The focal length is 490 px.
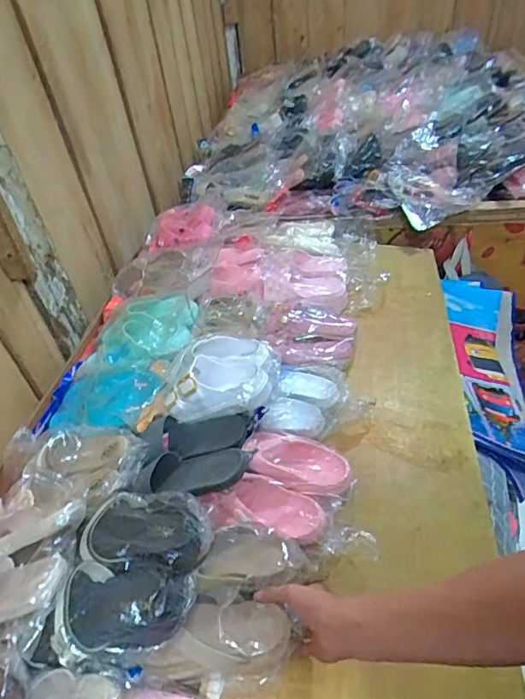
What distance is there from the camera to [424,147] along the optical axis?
152.0cm

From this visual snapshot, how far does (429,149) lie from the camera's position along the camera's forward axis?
4.944ft

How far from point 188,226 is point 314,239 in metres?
0.320

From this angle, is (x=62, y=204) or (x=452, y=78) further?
(x=452, y=78)

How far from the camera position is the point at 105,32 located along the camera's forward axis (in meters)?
1.276

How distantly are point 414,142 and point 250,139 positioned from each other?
567mm

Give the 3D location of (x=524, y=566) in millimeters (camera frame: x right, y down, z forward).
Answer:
(226, 188, 422)

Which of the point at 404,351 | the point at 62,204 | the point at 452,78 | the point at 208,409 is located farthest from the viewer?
the point at 452,78

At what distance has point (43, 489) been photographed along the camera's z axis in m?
0.789

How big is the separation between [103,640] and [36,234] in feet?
2.456

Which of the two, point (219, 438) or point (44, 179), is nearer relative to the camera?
point (219, 438)

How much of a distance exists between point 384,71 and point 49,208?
67.92 inches

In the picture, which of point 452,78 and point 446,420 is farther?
point 452,78

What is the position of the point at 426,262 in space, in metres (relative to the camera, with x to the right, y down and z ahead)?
(0.438, -0.232, 1.311)

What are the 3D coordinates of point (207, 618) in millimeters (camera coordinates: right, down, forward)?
(-73, 357, 650)

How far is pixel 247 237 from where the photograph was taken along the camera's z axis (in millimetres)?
1234

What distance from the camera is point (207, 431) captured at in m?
0.888

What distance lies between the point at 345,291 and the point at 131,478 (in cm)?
63.8

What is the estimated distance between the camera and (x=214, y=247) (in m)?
1.203

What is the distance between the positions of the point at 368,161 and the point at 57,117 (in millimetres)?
869

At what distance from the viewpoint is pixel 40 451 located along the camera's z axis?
0.853 m

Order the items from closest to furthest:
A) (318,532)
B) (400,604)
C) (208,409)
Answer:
(400,604), (318,532), (208,409)

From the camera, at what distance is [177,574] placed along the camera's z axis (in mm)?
629
